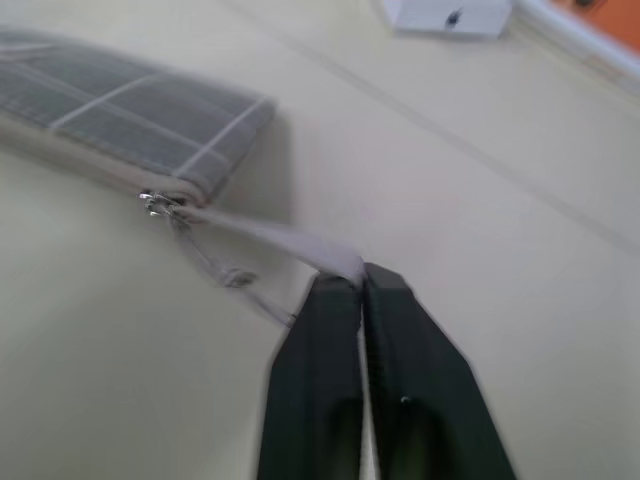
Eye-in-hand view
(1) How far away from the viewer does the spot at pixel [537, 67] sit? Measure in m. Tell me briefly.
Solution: 0.331 meters or so.
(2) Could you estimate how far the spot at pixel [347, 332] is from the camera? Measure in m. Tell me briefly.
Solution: I'd say 0.067 meters.
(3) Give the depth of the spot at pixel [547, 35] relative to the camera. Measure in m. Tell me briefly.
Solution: The camera is 0.333 meters from the spot at pixel [547, 35].
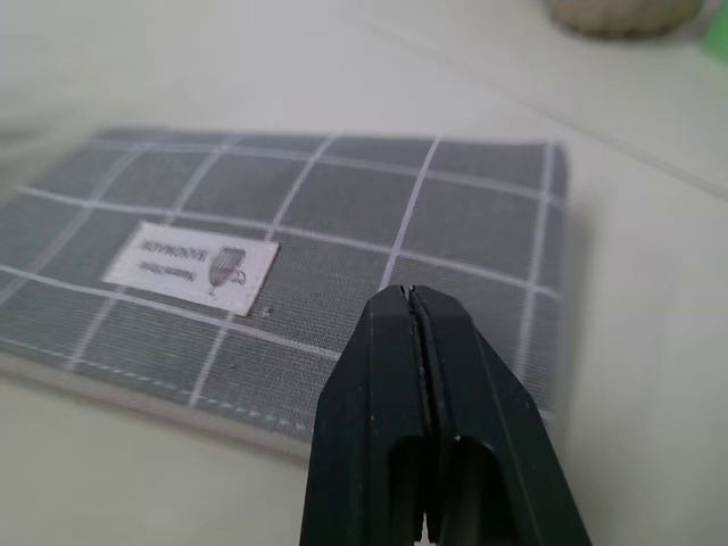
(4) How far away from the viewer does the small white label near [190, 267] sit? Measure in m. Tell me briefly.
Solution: 0.139 meters or so.
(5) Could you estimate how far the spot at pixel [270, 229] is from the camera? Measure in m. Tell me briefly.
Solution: I'd say 0.147 meters.
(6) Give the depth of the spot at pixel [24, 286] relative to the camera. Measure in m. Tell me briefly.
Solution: The camera is 0.149 meters from the spot at pixel [24, 286].
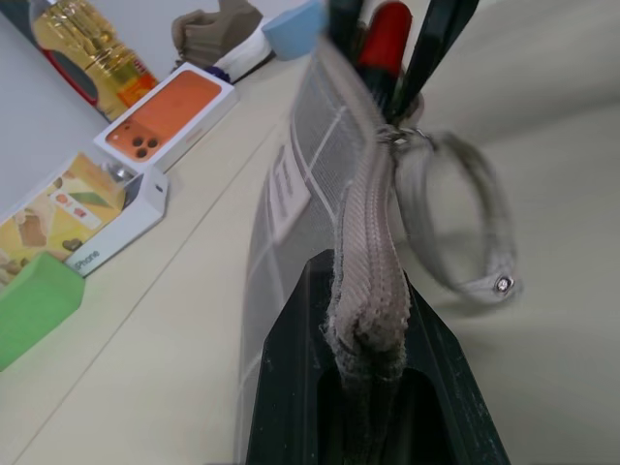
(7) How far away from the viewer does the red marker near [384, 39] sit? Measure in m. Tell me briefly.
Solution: 0.132 meters or so.
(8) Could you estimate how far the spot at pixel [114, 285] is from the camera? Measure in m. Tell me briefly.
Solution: I'd say 0.339 meters.
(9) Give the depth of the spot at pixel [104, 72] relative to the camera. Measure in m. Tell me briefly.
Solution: The camera is 0.557 meters from the spot at pixel [104, 72].
